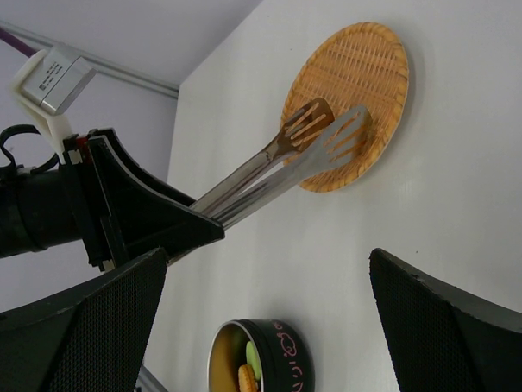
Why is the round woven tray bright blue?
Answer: The woven tray isn't blue; it's a tan, straw-like colour.
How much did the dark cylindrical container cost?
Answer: I can't tell its price from the photo.
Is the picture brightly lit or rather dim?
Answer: Rather dim
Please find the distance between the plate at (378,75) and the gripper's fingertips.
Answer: around 24.6 centimeters
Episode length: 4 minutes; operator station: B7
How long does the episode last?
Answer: 4 minutes
